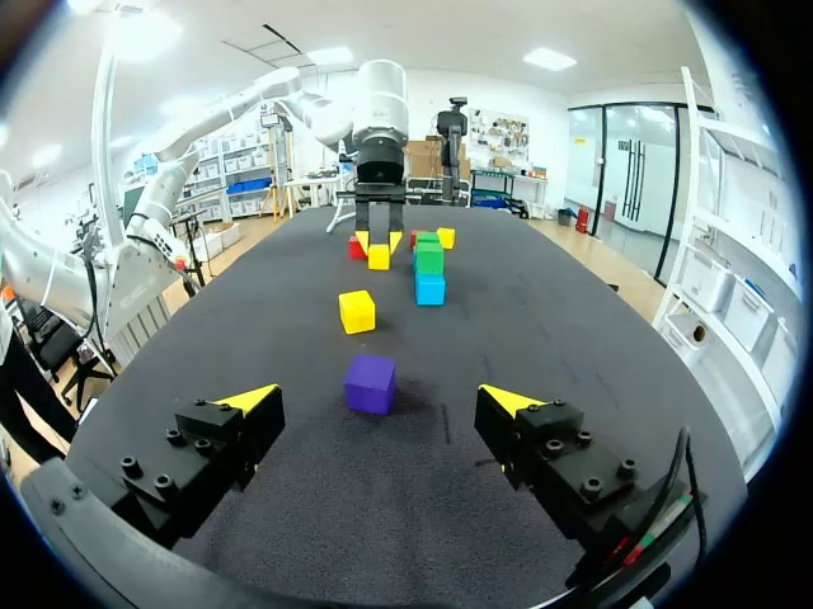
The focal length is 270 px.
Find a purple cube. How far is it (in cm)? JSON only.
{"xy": [371, 382], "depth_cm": 16.9}
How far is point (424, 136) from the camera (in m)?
4.03
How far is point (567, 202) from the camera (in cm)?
415.9
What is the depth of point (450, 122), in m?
2.26
